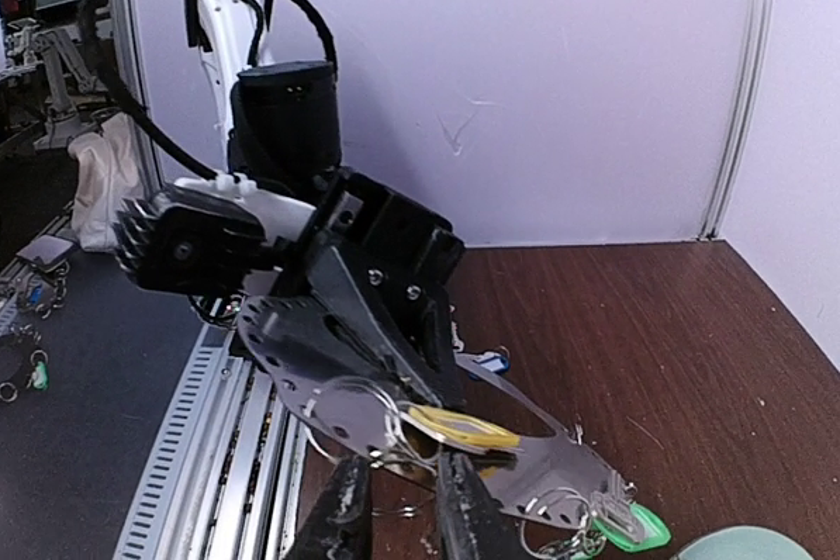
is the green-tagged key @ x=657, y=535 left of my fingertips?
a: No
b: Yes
a
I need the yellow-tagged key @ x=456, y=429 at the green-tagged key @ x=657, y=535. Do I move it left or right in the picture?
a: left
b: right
b
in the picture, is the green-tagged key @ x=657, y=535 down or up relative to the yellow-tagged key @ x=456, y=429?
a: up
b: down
b
